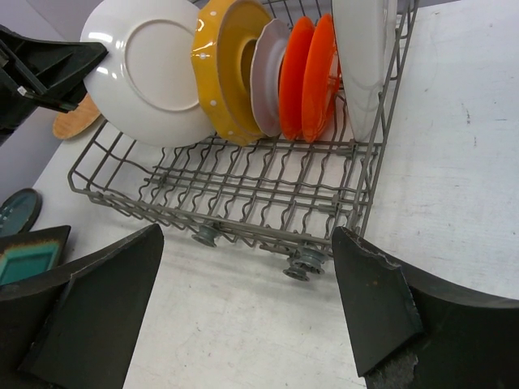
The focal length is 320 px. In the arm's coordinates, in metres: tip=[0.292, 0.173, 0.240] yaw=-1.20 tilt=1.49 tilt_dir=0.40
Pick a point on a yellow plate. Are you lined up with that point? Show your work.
Yellow plate: at (231, 24)
Going straight down, the gripper lands at: (342, 330)
Error right in the image ≈ -0.046 m
Error up in the image ≈ 0.300 m
Image right, in the arm's axes = (cos(yaw), sin(yaw)) = (cos(-1.20), sin(-1.20)) = (0.362, -0.932)
Image up, in the arm's axes = (-sin(yaw), cos(yaw)) = (0.932, 0.362)
Move = error right × image right + error up × image up = -0.046 × (0.362, -0.932) + 0.300 × (0.932, 0.362) = (0.263, 0.151) m
Target = tip + move = (0.292, 0.173) + (0.263, 0.151) = (0.555, 0.324) m
Length of the move = √(0.263² + 0.151²) = 0.303 m
Lined up (within 0.02 m)? 0.303 ≥ 0.02, so no
